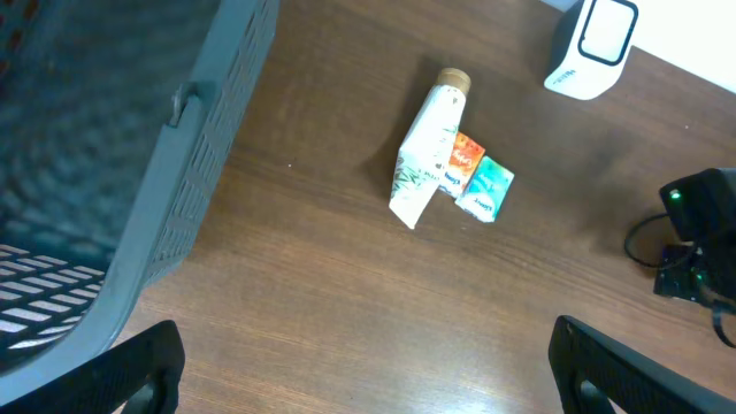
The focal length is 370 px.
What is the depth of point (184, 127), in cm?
21.2
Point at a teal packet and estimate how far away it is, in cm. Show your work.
Location: (481, 199)
Endpoints: (473, 214), (502, 166)
Apparent size = √((502 − 473)² + (214 − 166)²) = 56 px
Real size ≈ 7.7 cm
Depth = focal length × real size ÷ apparent size = 370 × 7.7 ÷ 56 = 50.9 cm
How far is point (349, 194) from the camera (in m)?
0.482
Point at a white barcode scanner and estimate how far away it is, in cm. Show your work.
Location: (591, 40)
Endpoints: (553, 37), (627, 55)
Apparent size = √((627 − 553)² + (55 − 37)²) = 76 px
Real size ≈ 10.5 cm
Depth = focal length × real size ÷ apparent size = 370 × 10.5 ÷ 76 = 51.1 cm
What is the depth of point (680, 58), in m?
0.613
